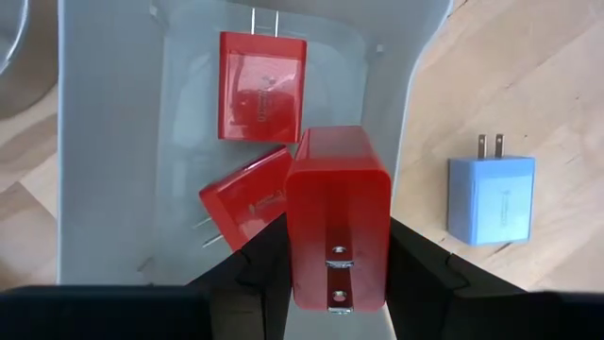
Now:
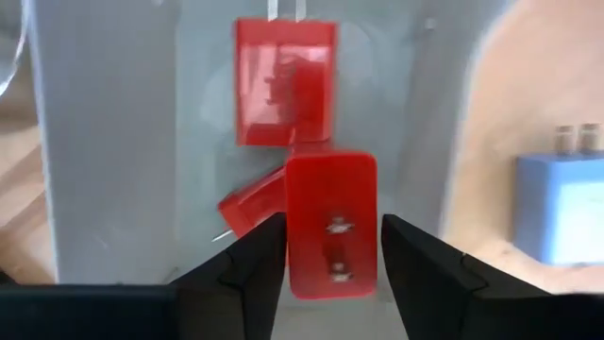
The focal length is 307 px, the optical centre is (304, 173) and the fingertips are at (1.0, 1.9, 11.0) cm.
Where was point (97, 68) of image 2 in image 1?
[104, 64]
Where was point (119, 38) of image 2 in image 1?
[121, 40]
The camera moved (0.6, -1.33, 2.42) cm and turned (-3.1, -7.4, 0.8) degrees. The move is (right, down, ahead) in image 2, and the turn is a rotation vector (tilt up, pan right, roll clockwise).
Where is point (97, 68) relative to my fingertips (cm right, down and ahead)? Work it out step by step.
In image 1: (104, 64)
Lens distortion: small
Without the rotation = (104, 64) rotated by (3.1, 7.4, -0.8) degrees = (152, 56)
Shift in x = 152 - 97 = 55 px
Pixels from centre = 152 - 304 = -152 px
Depth = (focal length · move right - pixels from centre · move ahead) / shift = (307 · 0.6 - (-152) · 2.42) / 55 = (184.2 - (-367.84)) / 55 = 552.04 / 55 = 10.0 cm
Right of the camera ≈ -6.9 cm
Down from the camera ≈ -3.5 cm
From the fingertips = (right, down, depth) - fingertips = (-6.9, -3.5, 10.0) - (1.0, 1.9, 11.0) = (-7.9, -5.4, -1.0) cm
Between the fingers? no
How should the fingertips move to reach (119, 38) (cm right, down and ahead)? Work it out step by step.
In image 1: (121, 40)
Lens distortion: small
Without the rotation = (121, 40) rotated by (3.1, 7.4, -0.8) degrees = (166, 32)
Shift in x = 166 - 119 = 47 px
Pixels from centre = 166 - 304 = -138 px
Depth = (focal length · move right - pixels from centre · move ahead) / shift = (307 · 0.6 - (-138) · 2.42) / 47 = (184.2 - (-333.96)) / 47 = 518.16 / 47 = 11.0 cm
Right of the camera = (x - centre x) · depth / focal length = (119 - 304) · 11.0 / 307 = -6.6 cm
Down from the camera = (y - centre y) · depth / focal length = (38 - 173) · 11.0 / 307 = -4.8 cm
From the fingertips = (right, down, depth) - fingertips = (-6.6, -4.8, 11.0) - (1.0, 1.9, 11.0) = (-7.6, -6.7, 0.0) cm
Between the fingers? no
